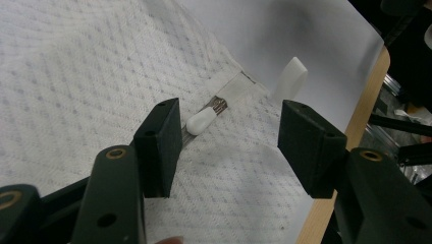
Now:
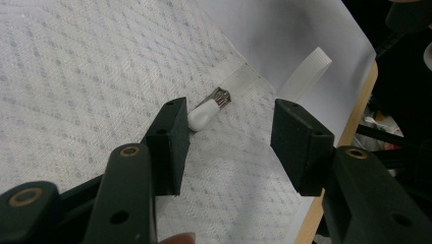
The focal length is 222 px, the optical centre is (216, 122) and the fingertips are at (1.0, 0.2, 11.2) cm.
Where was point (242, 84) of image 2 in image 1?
[237, 91]
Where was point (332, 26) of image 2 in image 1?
[334, 20]
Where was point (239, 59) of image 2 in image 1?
[235, 68]
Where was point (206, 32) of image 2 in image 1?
[204, 44]
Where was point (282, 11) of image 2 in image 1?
[282, 12]
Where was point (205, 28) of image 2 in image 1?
[203, 42]
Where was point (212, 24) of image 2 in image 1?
[209, 37]
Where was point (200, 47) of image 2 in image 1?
[199, 59]
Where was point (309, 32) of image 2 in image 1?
[310, 29]
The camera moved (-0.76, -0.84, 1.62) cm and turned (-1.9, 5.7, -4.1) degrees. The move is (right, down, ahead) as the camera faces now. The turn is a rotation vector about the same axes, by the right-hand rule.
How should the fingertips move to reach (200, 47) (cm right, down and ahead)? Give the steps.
In image 1: (199, 59)
Lens distortion: too large to triangulate
Depth by eye: about 13.9 cm
Right of the camera = (x - centre x) * depth / focal length = (200 - 216) * 13.9 / 222 = -1.0 cm
Down from the camera = (y - centre y) * depth / focal length = (47 - 122) * 13.9 / 222 = -4.7 cm
Offset = (right, down, depth) - fingertips = (-1.0, -4.7, 13.9) - (1.0, 0.2, 11.2) = (-2.0, -4.9, 2.7) cm
Between the fingers? no
